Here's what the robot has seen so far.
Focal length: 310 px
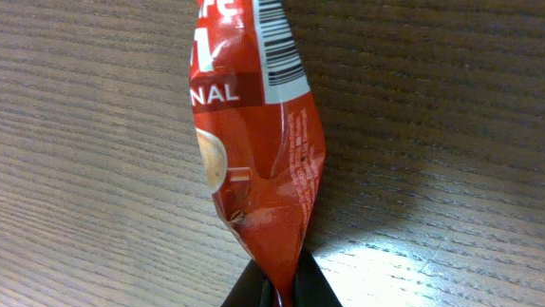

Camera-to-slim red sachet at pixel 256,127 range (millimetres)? Approx. 66 mm
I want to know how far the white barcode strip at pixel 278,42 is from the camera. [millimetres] Approx. 64 mm
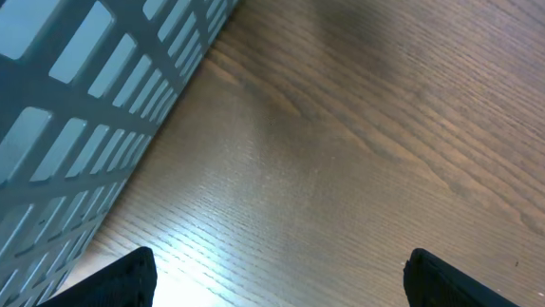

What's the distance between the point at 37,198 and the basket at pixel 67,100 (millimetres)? Approx. 45 mm
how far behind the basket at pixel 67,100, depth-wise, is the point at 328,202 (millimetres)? Approx. 185 mm
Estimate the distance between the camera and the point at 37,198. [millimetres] Approx. 119 mm
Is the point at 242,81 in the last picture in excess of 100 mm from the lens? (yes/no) Yes
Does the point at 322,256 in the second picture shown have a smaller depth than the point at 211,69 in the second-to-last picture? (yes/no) No
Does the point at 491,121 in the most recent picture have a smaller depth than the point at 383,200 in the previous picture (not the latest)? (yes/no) No
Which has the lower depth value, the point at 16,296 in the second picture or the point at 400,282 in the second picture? The point at 16,296 in the second picture
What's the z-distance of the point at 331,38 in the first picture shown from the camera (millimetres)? Approx. 77 mm
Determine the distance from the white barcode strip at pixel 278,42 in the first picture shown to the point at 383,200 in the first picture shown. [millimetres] Approx. 52 mm
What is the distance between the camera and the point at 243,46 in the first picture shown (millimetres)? Approx. 62 mm
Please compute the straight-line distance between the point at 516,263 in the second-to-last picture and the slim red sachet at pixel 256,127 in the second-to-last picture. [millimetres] Approx. 79 mm
